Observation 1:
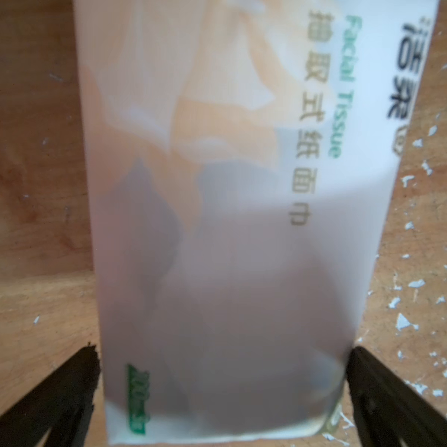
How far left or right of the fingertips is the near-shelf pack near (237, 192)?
5 millimeters to the right
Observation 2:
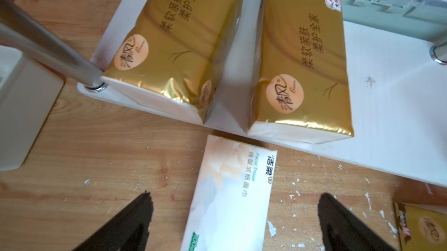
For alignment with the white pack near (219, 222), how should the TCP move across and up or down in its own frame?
15 millimeters to the left and 99 millimeters down
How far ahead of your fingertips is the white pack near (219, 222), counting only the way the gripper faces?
46 millimeters
